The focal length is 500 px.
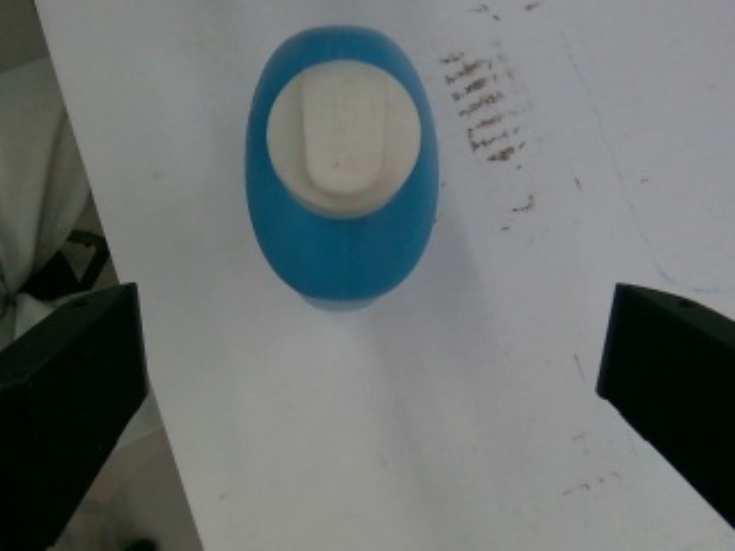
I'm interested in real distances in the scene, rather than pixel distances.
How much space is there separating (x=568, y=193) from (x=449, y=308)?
0.098 metres

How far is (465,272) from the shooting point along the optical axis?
11.68 inches

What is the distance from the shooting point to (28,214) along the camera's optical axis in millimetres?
436

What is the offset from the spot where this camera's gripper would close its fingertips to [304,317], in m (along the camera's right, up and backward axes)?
(-0.036, -0.018, -0.176)

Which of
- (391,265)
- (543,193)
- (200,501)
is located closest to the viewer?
(391,265)

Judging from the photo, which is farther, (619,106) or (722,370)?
(619,106)

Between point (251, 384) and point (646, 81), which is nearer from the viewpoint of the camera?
point (251, 384)

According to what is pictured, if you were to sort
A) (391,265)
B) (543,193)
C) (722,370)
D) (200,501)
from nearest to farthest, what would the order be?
(722,370)
(391,265)
(200,501)
(543,193)

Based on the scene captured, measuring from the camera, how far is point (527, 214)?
0.990 feet

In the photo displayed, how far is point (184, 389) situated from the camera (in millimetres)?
281

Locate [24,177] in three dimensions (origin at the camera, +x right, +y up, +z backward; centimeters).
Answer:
(-31.0, 8.8, -42.3)

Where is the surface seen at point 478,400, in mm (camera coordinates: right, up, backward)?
(63, -72, -292)

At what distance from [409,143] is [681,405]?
0.068 metres

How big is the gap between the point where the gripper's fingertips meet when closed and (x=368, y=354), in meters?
0.181

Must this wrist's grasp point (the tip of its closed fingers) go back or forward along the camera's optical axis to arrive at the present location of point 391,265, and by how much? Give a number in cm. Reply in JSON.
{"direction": "forward", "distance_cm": 2.0}

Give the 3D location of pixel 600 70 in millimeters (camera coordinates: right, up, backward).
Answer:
(139, 124, -311)

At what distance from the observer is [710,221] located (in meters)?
0.309

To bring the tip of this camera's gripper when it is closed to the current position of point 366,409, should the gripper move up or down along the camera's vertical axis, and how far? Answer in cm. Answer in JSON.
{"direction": "down", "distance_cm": 7.1}

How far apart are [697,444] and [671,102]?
29.5 cm

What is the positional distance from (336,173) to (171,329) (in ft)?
0.730

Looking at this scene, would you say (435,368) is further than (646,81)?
No

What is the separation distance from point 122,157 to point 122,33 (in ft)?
0.256

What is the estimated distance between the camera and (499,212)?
30.1 cm

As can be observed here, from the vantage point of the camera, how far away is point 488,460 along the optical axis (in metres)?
0.290

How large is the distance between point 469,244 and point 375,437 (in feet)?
0.407

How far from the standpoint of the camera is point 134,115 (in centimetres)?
29.0

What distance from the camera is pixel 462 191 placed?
11.81 inches
